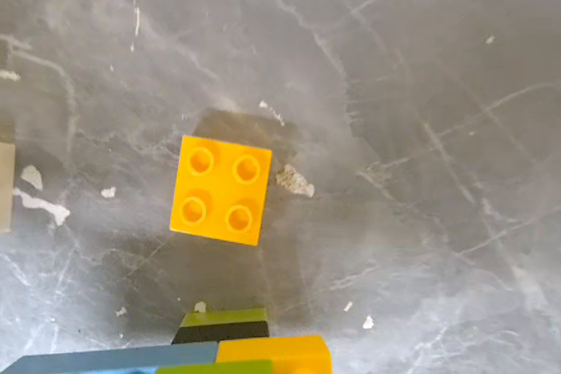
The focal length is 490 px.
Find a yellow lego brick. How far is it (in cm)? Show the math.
Pixel: (224, 171)
Endpoints: (212, 237), (228, 143)
Span in pixels = sqrt((228 - 212)^2 + (237 - 143)^2) = 95 px
Actual span: about 3.1 cm
Distance = focal length * actual span / span in pixels = 490 * 3.1 / 95 = 16.0 cm
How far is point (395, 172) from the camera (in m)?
0.185
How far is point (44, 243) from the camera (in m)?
0.194
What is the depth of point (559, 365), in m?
0.186
